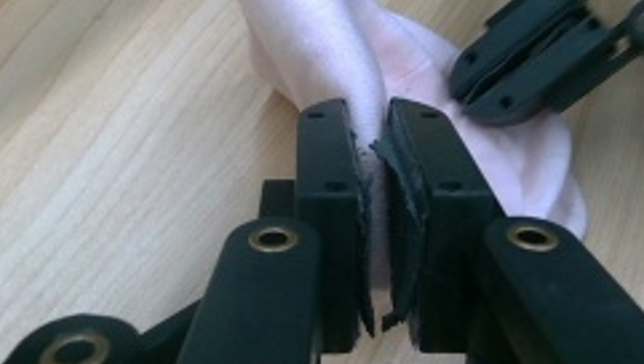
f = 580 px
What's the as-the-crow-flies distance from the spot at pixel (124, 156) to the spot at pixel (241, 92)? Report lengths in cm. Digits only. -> 3.9
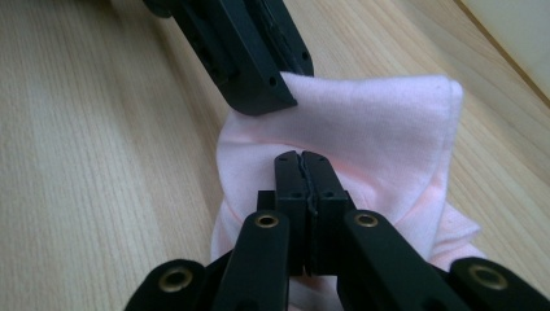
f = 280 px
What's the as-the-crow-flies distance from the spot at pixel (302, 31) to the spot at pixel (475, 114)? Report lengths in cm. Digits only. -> 10.3
